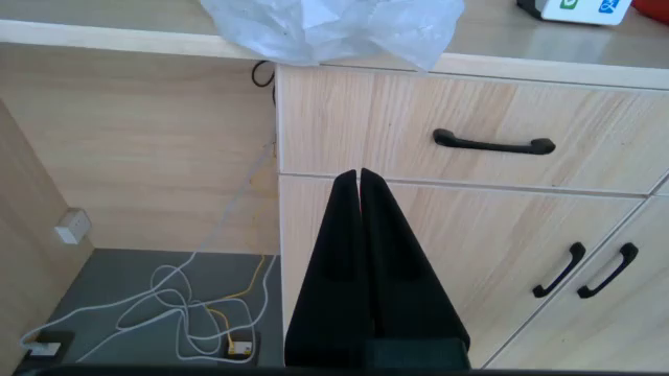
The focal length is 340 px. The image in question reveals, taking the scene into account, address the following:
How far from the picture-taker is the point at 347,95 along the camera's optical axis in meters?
0.333

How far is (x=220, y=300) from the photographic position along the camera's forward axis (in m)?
1.098

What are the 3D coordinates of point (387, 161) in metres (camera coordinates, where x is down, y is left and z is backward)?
(-0.035, -0.057, -0.384)

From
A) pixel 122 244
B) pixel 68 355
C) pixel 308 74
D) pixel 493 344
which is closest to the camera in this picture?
pixel 308 74

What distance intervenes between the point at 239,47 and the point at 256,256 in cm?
100.3

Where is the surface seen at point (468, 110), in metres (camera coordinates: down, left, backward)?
(-0.082, -0.131, -0.345)

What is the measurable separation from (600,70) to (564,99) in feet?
0.113

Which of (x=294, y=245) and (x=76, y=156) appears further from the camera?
(x=76, y=156)

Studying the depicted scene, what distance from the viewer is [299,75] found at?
1.049 feet

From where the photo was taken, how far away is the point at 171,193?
104.0 cm

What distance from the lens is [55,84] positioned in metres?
0.815

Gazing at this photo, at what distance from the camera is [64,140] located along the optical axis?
913 mm

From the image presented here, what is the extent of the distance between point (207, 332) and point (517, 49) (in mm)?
1046

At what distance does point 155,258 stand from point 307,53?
1.138 m

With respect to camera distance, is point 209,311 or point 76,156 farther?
point 209,311

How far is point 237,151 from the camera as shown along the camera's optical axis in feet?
3.100

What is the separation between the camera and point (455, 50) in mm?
312

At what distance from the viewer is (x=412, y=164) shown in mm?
388

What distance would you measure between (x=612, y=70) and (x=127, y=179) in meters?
1.087

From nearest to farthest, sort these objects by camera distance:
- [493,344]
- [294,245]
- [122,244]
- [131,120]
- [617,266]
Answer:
[294,245]
[617,266]
[493,344]
[131,120]
[122,244]

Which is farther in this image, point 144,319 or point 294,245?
point 144,319

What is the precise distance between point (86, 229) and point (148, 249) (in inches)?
7.57

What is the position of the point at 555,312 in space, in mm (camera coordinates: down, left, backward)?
(208, -383, -613)
